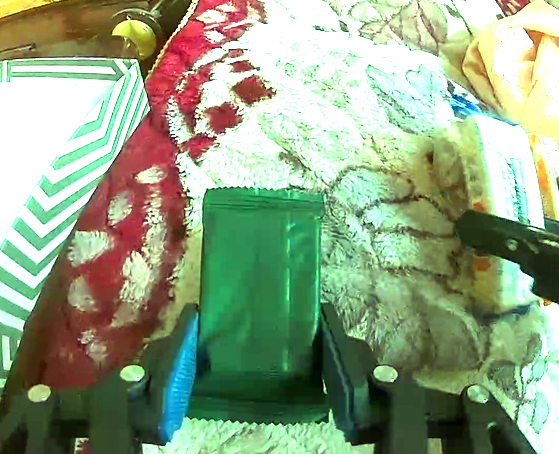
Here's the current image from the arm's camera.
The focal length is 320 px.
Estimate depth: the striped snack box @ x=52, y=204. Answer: 10.9cm
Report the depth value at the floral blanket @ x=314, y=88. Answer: 21.4cm
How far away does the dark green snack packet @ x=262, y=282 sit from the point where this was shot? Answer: 11.6cm
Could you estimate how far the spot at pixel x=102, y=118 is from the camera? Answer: 12.8cm
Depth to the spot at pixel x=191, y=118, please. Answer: 19.1cm
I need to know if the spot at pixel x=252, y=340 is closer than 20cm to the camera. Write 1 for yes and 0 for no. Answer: 1
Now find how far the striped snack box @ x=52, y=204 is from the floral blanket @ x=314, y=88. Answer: 18.2cm
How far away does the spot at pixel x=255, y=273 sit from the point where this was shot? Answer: 11.7cm
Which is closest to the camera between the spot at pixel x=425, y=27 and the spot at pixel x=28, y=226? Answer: The spot at pixel x=28, y=226
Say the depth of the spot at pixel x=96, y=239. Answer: 14.8cm
